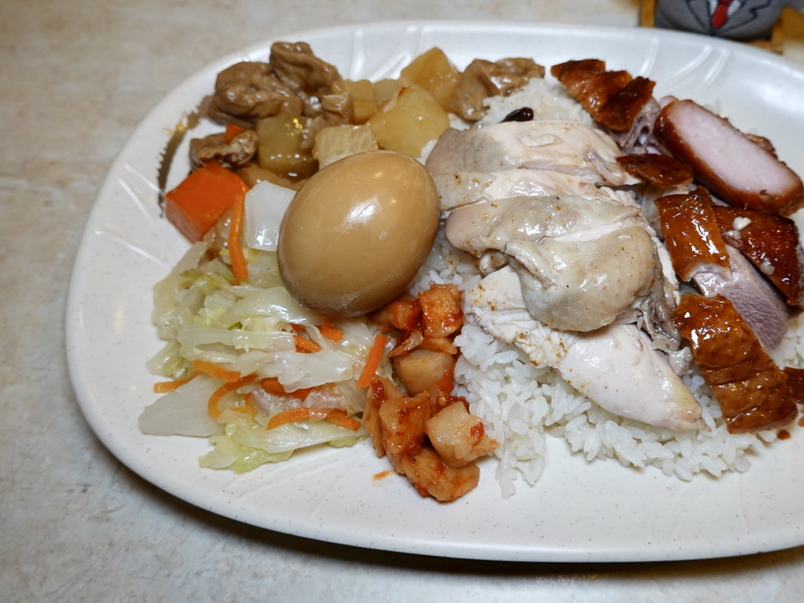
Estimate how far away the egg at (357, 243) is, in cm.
20.2
